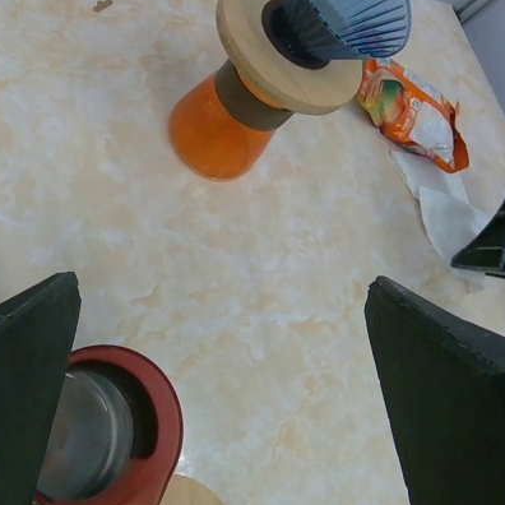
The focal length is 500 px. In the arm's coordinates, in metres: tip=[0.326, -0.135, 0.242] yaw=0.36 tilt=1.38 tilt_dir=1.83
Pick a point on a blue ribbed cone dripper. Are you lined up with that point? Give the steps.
Blue ribbed cone dripper: at (346, 4)
Spot straight below the gripper: (115, 361)
Offset right in the image: about 0.121 m
Offset up in the image: about 0.246 m
Image right, in the arm's axes = (cos(yaw), sin(yaw)) = (cos(0.36), sin(0.36)) = (0.936, 0.352)
Image up, in the arm's axes = (-sin(yaw), cos(yaw)) = (-0.352, 0.936)
Move = offset right * image right + offset up * image up = 0.121 * (0.936, 0.352) + 0.246 * (-0.352, 0.936) = (0.027, 0.273) m
New position = tip + move = (0.326, -0.135) + (0.027, 0.273) = (0.353, 0.138) m
Length of the move = sqrt(0.027^2 + 0.273^2) = 0.274 m
Lined up (within 0.02 m)? 0.274 >= 0.02, so no
